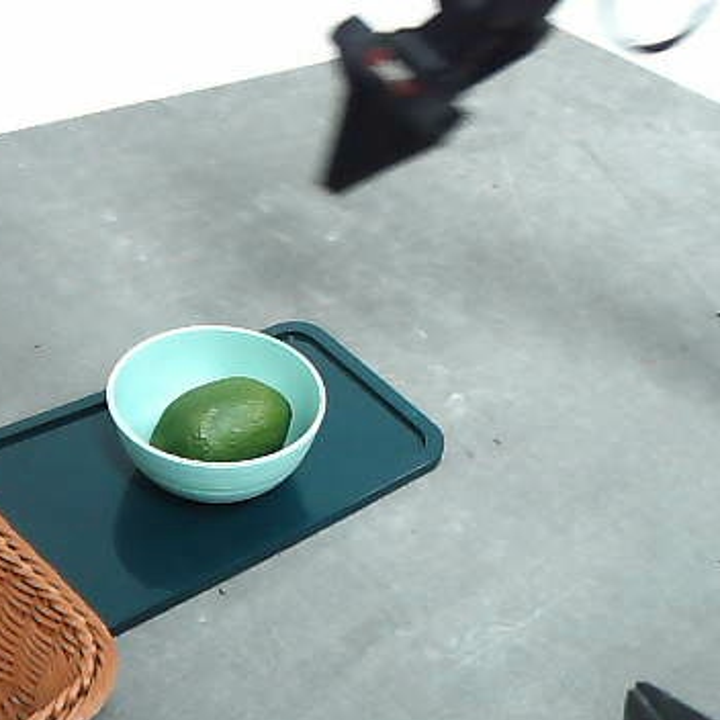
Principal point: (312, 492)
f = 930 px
(1) Determine the 3D coordinates of the avocado in the camera frame, defined as x forward, y left, z up, and express them in metres.
Solution: (0.506, 0.048, 0.040)
